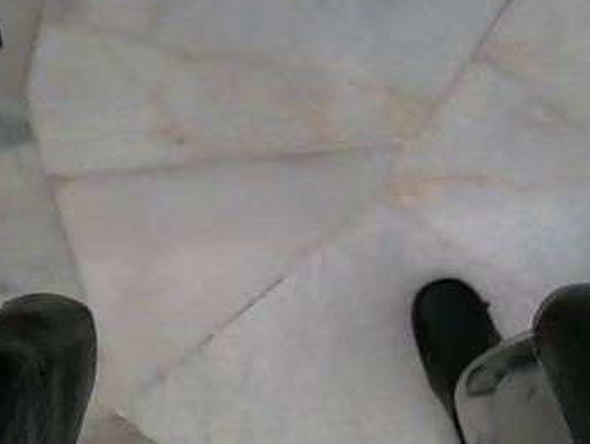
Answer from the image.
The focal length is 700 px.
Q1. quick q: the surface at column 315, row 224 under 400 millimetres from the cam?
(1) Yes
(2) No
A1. (2)

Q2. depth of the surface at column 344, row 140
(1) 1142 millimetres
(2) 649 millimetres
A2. (2)

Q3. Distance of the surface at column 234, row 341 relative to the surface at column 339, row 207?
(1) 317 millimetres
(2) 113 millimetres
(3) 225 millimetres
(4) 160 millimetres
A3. (4)

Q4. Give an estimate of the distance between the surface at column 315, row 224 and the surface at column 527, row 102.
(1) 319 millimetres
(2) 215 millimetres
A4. (2)

